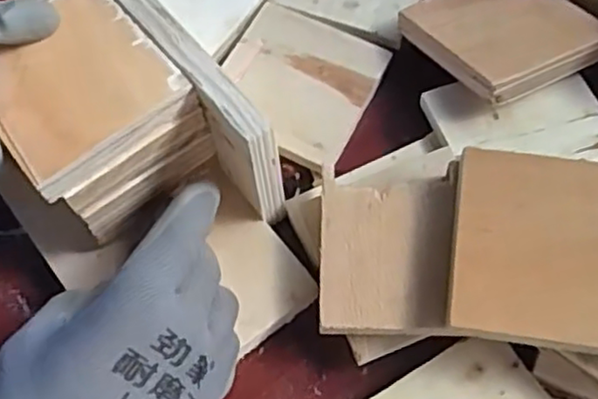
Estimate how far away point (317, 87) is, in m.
0.412
